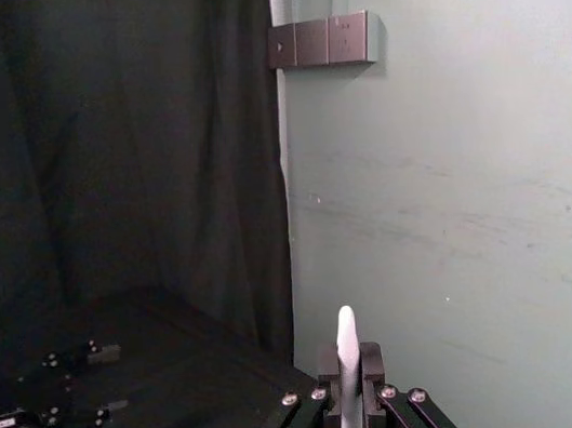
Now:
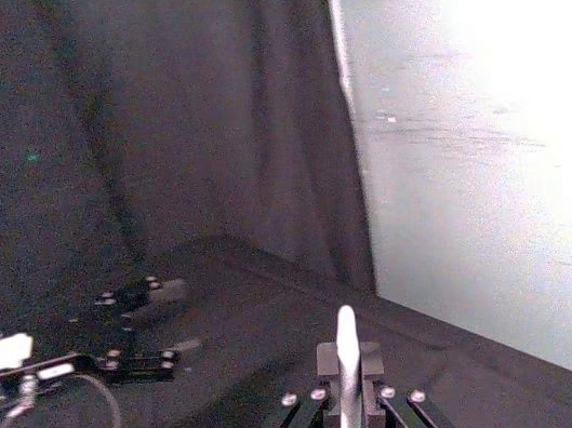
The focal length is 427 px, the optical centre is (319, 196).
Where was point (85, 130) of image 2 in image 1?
[40, 183]
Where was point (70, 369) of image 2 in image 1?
[15, 422]
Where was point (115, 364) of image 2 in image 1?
[54, 420]
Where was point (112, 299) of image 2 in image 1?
[56, 361]
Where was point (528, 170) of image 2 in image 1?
[421, 261]
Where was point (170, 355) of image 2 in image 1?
[101, 413]
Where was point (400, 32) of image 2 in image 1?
[333, 132]
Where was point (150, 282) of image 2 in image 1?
[91, 347]
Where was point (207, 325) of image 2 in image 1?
[133, 378]
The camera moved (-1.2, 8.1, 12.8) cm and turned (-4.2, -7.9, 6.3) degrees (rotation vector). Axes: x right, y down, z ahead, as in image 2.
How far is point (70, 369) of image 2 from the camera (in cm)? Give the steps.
Same point in image 1: (15, 422)
Lens distortion: small
Without the rotation = (15, 422) rotated by (4.2, 7.9, -6.3) degrees = (126, 393)
Disparity in x = 126 − 70 = 56 px
Pixels from centre = 126 − 319 = -193 px
Depth = (focal length × move right − pixels from centre × move ahead) / disparity = (427 × (-1.2) − (-193) × 12.8) / 56 = (-512.4 − (-2470.4)) / 56 = 1958 / 56 = 35.0 cm
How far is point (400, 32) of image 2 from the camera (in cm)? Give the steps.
Same point in image 1: (333, 132)
Lens distortion: small
Without the rotation = (333, 132) rotated by (4.2, 7.9, -6.3) degrees = (384, 94)
Disparity in y = 94 − 32 = 62 px
Pixels from centre = 94 − 196 = -102 px
Depth = (focal length × move down − pixels from centre × move ahead) / disparity = (427 × 8.1 − (-102) × 12.8) / 62 = (3458.7 − (-1305.6)) / 62 = 4764.3 / 62 = 76.8 cm
